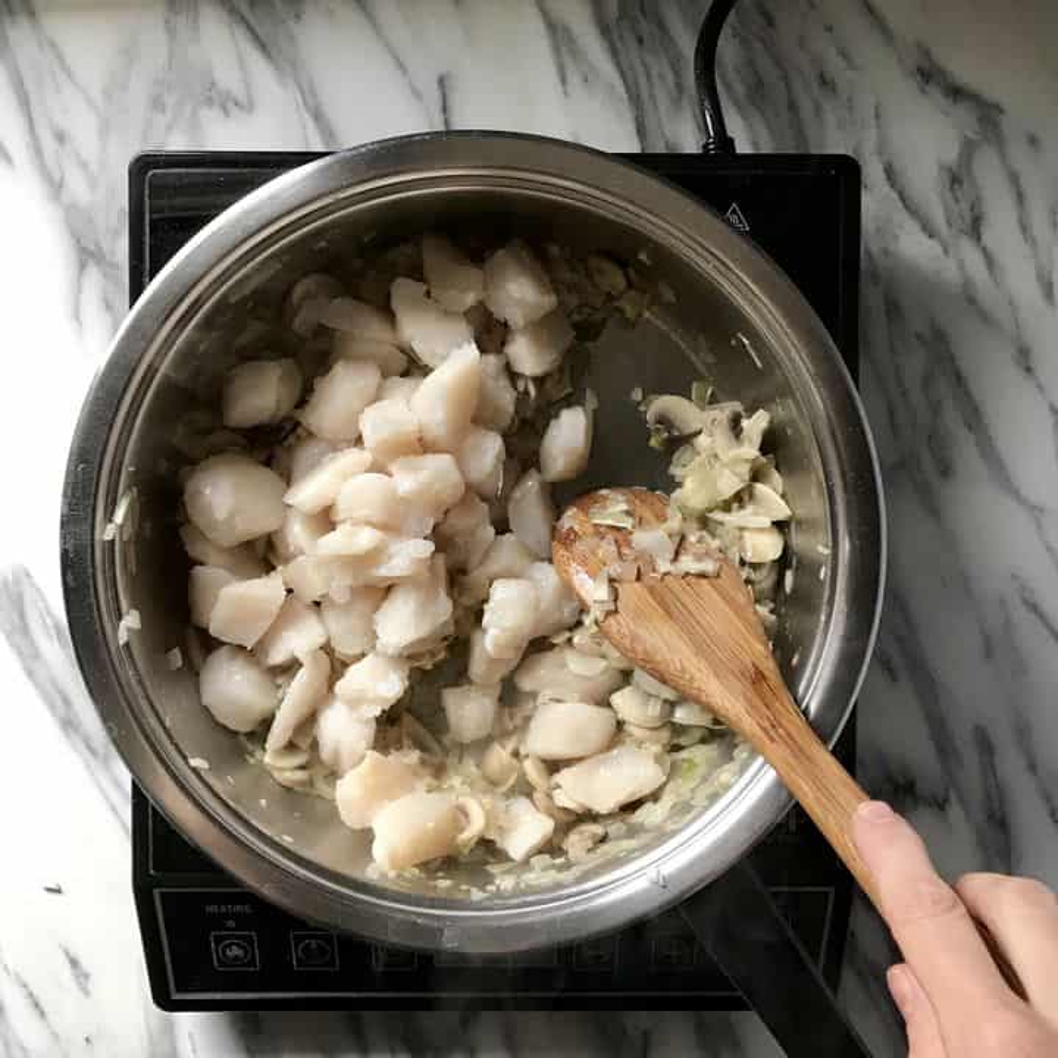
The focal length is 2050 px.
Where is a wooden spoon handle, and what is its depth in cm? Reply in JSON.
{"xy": [833, 798], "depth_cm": 65.5}
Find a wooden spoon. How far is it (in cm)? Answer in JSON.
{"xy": [714, 661], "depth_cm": 69.8}
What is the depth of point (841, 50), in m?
0.79
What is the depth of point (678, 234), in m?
0.69
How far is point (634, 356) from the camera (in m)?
0.77
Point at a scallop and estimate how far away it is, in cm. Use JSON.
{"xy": [612, 779], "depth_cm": 72.9}
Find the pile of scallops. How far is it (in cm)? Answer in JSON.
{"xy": [419, 575], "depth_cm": 72.2}
